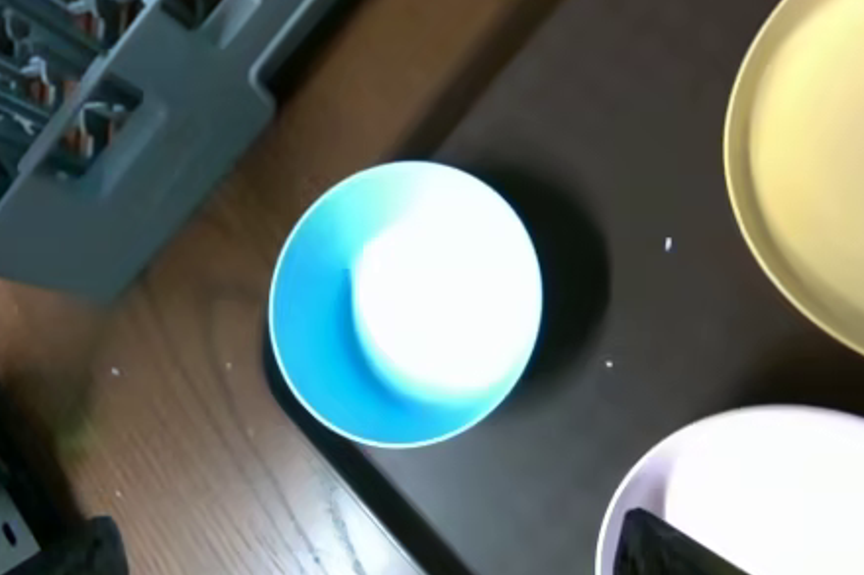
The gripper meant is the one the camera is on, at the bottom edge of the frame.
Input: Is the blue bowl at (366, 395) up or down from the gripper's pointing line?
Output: Down.
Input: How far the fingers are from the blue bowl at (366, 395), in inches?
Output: About 8.0 in.
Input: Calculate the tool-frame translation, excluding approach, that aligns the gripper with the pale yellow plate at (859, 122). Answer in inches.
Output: Right 7.6 in / up 1.8 in.
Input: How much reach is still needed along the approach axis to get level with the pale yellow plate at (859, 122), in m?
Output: About 0.186 m.
